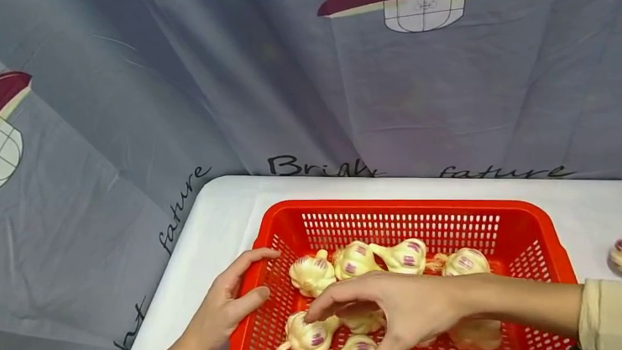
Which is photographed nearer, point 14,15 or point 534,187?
point 14,15

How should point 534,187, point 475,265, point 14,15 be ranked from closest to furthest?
1. point 14,15
2. point 475,265
3. point 534,187

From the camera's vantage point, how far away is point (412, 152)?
601 mm

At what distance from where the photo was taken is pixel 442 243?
561mm

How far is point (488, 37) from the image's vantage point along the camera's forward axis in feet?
1.344

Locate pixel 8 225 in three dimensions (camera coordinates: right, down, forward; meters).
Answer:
(-0.284, 0.052, 0.372)

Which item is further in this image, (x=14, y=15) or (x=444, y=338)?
(x=444, y=338)

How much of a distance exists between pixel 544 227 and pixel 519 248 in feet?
0.202

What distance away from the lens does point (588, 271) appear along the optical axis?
1.701 ft

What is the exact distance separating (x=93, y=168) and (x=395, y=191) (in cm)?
41.6

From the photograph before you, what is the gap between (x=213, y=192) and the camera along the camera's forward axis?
0.729 metres

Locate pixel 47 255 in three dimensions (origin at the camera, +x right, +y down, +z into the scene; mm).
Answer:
(-272, 92, 414)

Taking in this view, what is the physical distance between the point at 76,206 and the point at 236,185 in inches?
11.89

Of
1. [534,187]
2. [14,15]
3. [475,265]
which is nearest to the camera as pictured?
[14,15]

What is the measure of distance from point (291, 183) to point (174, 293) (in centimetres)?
26.2

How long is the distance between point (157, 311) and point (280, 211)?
25.7cm

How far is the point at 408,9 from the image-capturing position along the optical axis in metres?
0.385

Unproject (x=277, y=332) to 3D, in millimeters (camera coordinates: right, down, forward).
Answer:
(-42, 212, 503)

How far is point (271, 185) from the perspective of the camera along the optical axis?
70.5 cm

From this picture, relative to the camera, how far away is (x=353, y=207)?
591mm

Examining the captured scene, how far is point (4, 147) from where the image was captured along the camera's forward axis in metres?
0.375

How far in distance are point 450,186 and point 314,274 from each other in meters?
0.260
